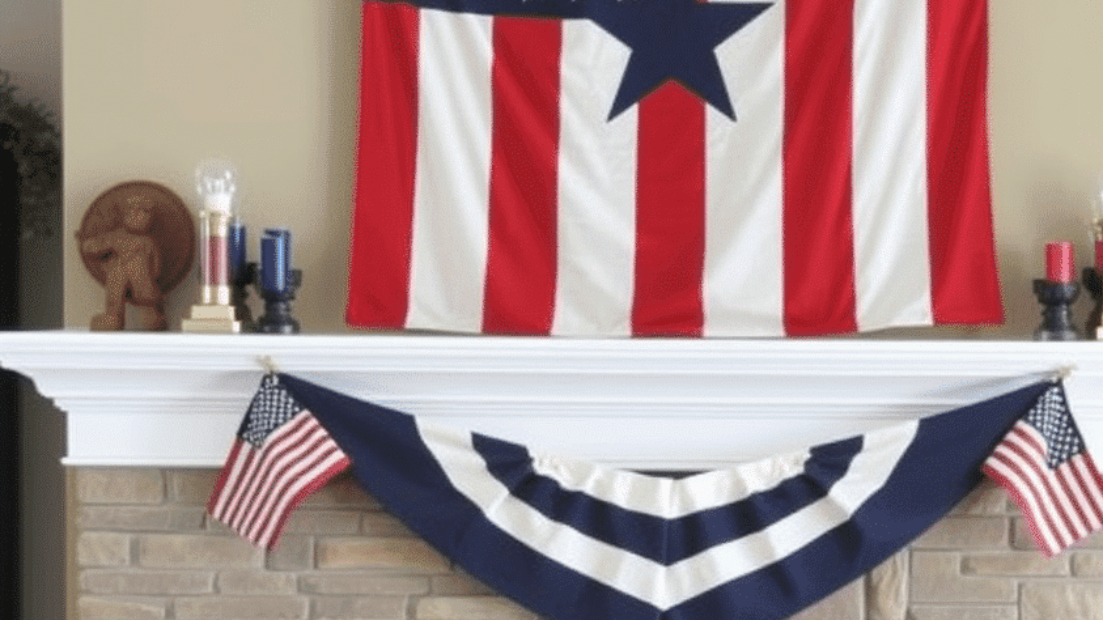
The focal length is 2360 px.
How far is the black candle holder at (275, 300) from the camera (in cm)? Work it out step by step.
Edge pixels: (291, 268), (291, 333)
True size ≈ 11.2 cm
Apparent size = 333 − 268 = 65 px
Depth = focal length × true size ÷ apparent size = 2360 × 11.2 ÷ 65 = 406.6 cm
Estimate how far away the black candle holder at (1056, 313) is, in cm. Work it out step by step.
Edge pixels: (1056, 280), (1056, 341)
True size ≈ 10.3 cm
Apparent size = 341 − 280 = 61 px
Depth = focal length × true size ÷ apparent size = 2360 × 10.3 ÷ 61 = 398.5 cm
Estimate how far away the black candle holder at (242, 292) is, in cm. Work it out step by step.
Edge pixels: (245, 261), (242, 331)
True size ≈ 12.2 cm
Apparent size = √((245 − 242)² + (331 − 261)²) = 70 px
Depth = focal length × true size ÷ apparent size = 2360 × 12.2 ÷ 70 = 411.3 cm
